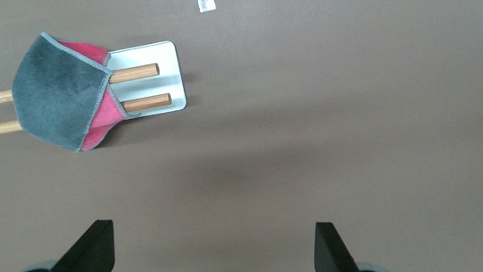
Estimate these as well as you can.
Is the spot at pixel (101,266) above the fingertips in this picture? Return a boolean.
False
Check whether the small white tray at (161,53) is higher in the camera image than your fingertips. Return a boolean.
True
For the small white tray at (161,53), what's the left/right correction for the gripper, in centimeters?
10.6 centimeters left
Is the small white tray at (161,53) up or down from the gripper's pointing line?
Up
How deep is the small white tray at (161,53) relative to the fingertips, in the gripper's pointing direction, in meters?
0.361 meters
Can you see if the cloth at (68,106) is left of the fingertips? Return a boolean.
True
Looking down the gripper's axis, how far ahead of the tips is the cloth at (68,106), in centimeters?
24.4 centimeters
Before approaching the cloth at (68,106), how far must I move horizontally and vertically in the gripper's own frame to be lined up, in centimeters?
19.2 centimeters left, then 3.2 centimeters up
